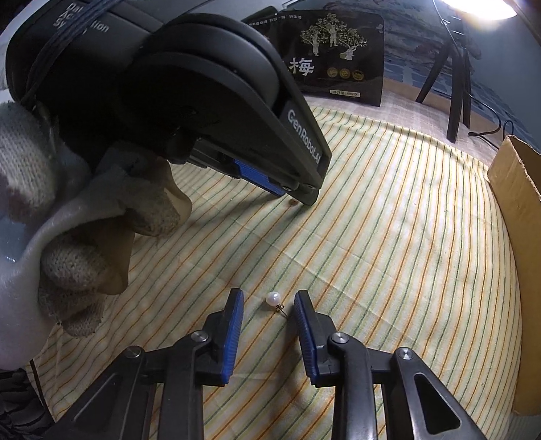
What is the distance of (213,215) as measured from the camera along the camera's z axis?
7.28 inches

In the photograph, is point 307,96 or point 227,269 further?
point 307,96

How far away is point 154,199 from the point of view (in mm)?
75

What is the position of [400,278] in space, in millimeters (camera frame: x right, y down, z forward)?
(87, 37, 127)

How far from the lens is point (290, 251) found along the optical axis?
15.3 cm

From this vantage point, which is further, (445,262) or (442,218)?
(442,218)

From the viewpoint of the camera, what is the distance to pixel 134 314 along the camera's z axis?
0.137 meters

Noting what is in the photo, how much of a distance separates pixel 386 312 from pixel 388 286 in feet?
0.057

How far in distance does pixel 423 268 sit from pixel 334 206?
0.278ft

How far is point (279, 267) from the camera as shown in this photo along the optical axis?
0.147m

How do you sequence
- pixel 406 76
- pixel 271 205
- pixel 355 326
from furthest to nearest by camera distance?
pixel 406 76
pixel 271 205
pixel 355 326

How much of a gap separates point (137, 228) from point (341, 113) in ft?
0.944

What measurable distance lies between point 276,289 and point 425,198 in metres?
0.154

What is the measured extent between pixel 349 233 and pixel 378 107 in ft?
0.848

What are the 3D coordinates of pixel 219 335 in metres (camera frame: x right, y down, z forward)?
(-0.020, 0.045, 0.078)

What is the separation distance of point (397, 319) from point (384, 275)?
3.1 centimetres

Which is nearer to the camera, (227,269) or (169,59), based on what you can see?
(169,59)

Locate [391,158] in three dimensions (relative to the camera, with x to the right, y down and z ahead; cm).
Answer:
(12.6, -6.6, 20.3)

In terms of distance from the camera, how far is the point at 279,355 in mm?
111

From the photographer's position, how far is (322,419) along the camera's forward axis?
82 millimetres

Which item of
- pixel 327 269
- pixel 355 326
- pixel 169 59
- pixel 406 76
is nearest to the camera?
pixel 169 59

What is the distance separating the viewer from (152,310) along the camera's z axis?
0.138 metres

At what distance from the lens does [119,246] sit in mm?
72
